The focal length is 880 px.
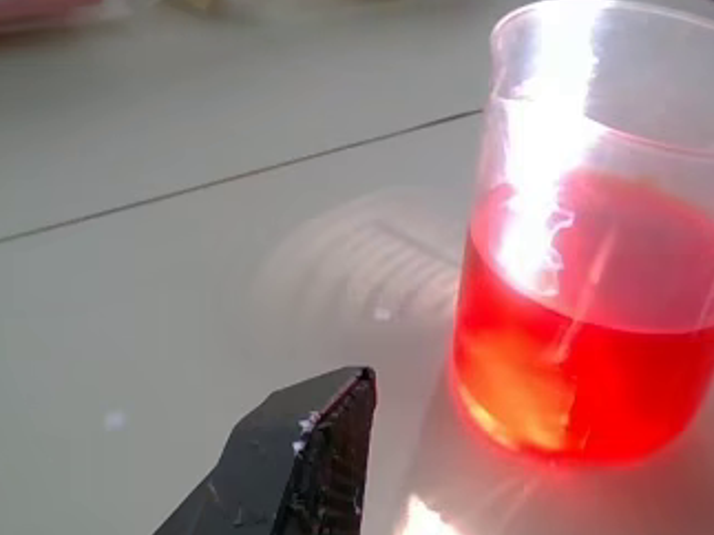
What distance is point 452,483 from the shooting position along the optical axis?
0.830ft

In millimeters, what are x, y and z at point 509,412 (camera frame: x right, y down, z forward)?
(45, 42, 251)

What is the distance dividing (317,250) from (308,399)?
0.247 metres

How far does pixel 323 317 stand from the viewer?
30.5cm

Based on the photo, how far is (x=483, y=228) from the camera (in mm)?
239

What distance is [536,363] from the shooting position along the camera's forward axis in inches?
9.31

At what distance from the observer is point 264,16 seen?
501 millimetres

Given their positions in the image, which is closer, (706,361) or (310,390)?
(310,390)

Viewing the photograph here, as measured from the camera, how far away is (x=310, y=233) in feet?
1.124

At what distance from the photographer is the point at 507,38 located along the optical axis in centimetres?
24.6

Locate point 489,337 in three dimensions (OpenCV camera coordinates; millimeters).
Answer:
(38, 20, 245)

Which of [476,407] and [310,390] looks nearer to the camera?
[310,390]

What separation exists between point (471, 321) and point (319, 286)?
0.265ft

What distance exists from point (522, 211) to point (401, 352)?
88 millimetres

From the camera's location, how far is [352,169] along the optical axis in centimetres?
38.0

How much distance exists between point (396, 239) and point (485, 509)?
0.128 m

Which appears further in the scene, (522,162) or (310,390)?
(522,162)
